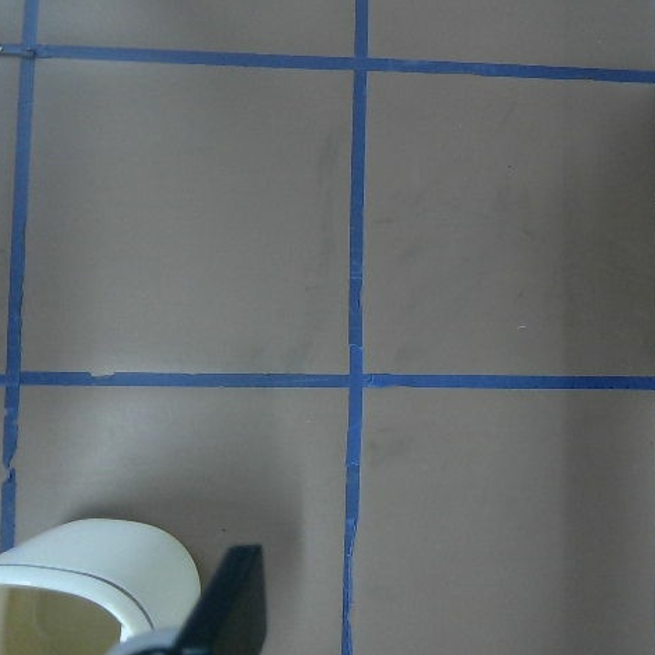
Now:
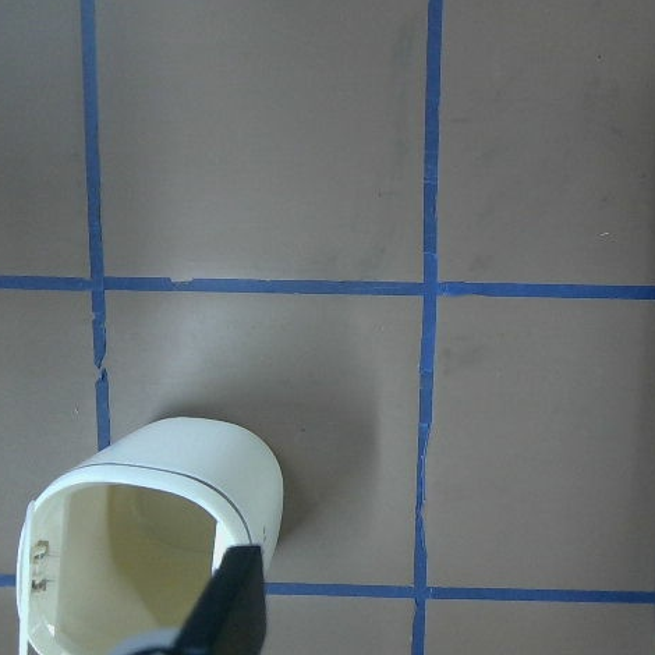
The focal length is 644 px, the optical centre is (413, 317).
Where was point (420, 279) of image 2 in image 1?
[346, 371]
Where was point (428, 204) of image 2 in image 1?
[354, 298]
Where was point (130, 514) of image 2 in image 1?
[28, 627]
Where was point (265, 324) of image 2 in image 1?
[187, 418]
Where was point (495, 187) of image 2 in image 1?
[417, 283]
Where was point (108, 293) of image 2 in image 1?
[23, 388]
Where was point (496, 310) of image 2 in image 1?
[421, 401]
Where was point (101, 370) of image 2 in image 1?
[9, 470]
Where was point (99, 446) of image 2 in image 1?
[1, 550]
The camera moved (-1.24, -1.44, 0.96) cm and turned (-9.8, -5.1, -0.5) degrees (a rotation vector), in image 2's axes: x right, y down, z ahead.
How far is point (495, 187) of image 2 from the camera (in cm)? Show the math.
In image 1: (417, 283)
Lens distortion: small
With the camera's turn undone = (417, 283) rotated by (9.8, 5.1, 0.5) degrees = (476, 170)
Parallax in x = 476 - 495 = -19 px
Pixels from centre = 476 - 413 = 63 px
Depth = (focal length * move right - pixels from centre * move ahead) / parallax = (644 * (-1.24) - 63 * 0.96) / (-19) = (-798.56 - 60.48) / (-19) = -859.04 / (-19) = 45.2 cm
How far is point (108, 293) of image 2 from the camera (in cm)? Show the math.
In image 1: (23, 388)
Lens distortion: small
With the camera's turn undone = (23, 388) rotated by (9.8, 5.1, 0.5) degrees = (99, 274)
Parallax in y = 274 - 293 = -19 px
Pixels from centre = 274 - 317 = -43 px
Depth = (focal length * move down - pixels from centre * move ahead) / parallax = (644 * (-1.44) - (-43) * 0.96) / (-19) = (-927.36 - (-41.28)) / (-19) = -886.08 / (-19) = 46.6 cm
